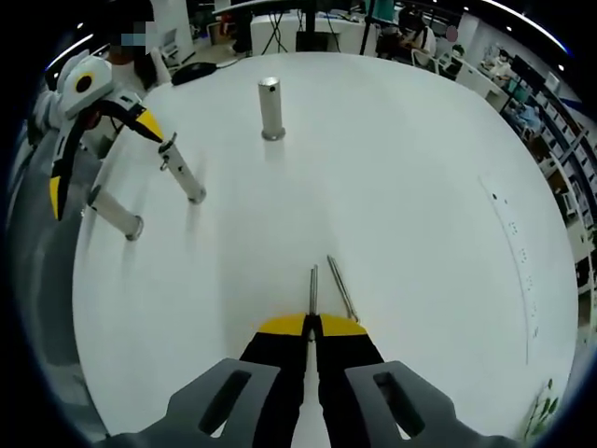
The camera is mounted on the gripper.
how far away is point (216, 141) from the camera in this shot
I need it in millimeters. 191
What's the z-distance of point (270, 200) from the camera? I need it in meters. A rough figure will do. 0.16
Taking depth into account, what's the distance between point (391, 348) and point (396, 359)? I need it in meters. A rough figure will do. 0.01
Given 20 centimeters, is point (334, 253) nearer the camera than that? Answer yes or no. yes
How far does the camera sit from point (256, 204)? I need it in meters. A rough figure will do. 0.16
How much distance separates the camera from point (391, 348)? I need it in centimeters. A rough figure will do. 12
